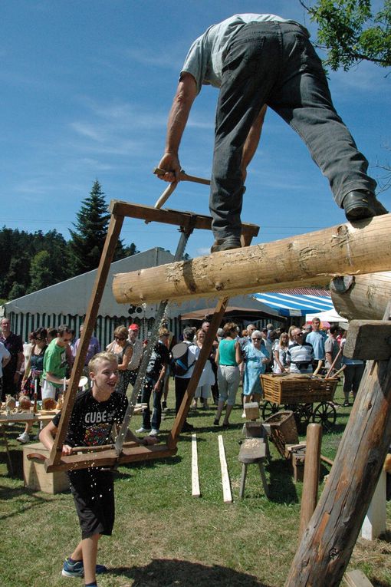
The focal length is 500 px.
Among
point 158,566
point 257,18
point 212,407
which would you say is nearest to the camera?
point 257,18

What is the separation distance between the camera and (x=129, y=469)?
7.27 m

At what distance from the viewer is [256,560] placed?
4.54 metres

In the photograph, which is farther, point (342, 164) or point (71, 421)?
point (71, 421)

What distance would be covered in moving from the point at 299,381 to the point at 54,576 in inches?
230

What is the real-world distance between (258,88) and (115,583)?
12.8 ft

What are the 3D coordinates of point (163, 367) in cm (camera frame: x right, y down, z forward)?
(-61, 143, 966)

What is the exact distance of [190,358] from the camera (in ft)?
32.2

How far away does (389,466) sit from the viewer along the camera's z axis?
4.98m

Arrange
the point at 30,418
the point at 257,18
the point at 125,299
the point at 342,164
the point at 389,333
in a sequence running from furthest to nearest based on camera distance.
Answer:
1. the point at 30,418
2. the point at 125,299
3. the point at 257,18
4. the point at 342,164
5. the point at 389,333

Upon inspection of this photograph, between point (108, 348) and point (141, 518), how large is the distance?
4.27m

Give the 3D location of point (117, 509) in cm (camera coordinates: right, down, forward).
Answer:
(-88, 245, 568)

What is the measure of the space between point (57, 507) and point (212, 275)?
4431 mm

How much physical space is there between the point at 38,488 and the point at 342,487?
5.58m

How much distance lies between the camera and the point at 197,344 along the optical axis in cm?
1199

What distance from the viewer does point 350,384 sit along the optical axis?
39.3 ft

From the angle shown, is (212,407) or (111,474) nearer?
(111,474)

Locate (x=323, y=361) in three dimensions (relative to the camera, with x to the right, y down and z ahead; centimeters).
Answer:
(316, 169, 1241)

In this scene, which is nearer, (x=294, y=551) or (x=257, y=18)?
(x=257, y=18)

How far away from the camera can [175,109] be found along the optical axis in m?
2.84

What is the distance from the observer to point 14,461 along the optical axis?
24.8ft

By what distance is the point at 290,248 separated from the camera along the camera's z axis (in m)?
2.11

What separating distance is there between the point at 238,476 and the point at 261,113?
5.23m
